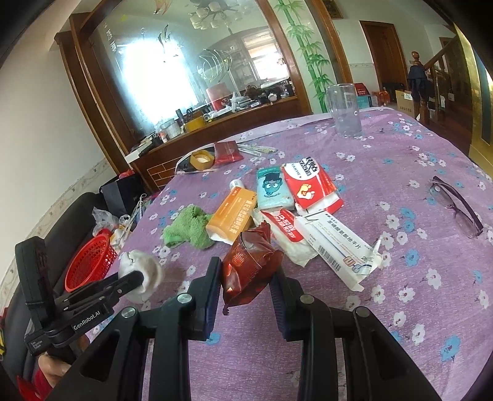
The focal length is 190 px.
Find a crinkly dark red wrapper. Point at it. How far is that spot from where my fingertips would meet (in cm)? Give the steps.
Where the fingertips would meet: at (244, 265), depth ≈ 12.9 cm
Crinkly dark red wrapper: at (250, 262), depth ≈ 9.9 cm
Forward = object depth − fingertip depth = 9.9 − 12.9 = -3.0 cm
Right of the fingertips ≈ 0.3 cm
Down from the fingertips ≈ -1.0 cm
Distance = √(forward² + right² + down²) = √((-3.0)² + 0.3² + (-1.0)²) = 3.2 cm
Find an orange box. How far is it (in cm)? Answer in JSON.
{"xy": [233, 214], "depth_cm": 27.7}
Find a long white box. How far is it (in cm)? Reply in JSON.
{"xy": [339, 250], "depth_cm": 18.6}
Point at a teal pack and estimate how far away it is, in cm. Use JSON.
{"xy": [273, 188], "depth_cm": 28.8}
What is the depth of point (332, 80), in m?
0.754
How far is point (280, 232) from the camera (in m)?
0.224
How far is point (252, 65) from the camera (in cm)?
80.6
